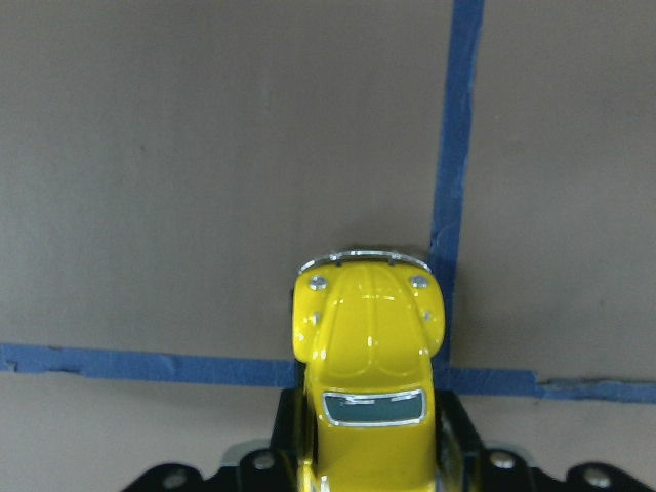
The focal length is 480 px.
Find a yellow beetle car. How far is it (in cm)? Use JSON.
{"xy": [367, 335], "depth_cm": 13.9}
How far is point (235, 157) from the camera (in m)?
0.156
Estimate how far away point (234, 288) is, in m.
0.162
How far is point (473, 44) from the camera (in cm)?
15.5
